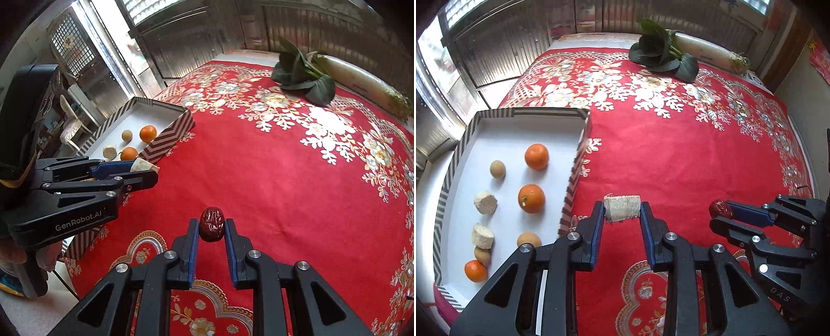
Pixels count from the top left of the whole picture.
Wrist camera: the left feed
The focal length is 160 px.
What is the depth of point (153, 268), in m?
0.066
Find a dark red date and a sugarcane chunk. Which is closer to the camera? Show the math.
Dark red date: pixel (211, 223), depth ≈ 11.5 cm
Sugarcane chunk: pixel (143, 165), depth ≈ 15.3 cm
Compare the depths: 11.5 < 15.3
Closer to the camera: dark red date
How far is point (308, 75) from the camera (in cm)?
21.8
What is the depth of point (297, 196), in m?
0.160
